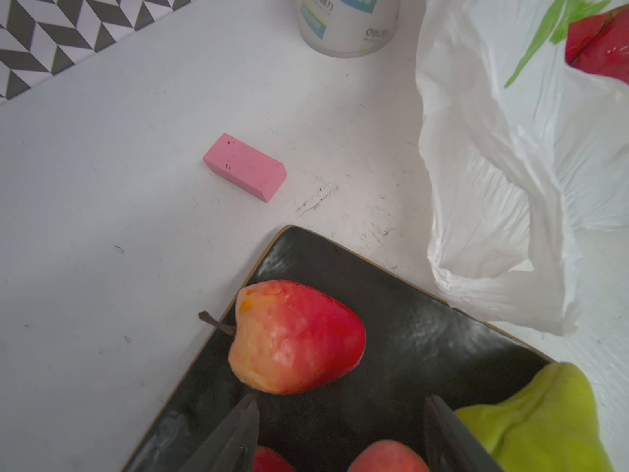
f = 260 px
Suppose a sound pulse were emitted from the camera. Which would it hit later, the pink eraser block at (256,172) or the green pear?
The pink eraser block.

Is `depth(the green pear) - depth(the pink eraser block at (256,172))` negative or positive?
Negative.

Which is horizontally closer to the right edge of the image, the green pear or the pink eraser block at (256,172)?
The green pear.

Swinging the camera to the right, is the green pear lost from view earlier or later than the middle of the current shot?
Later.

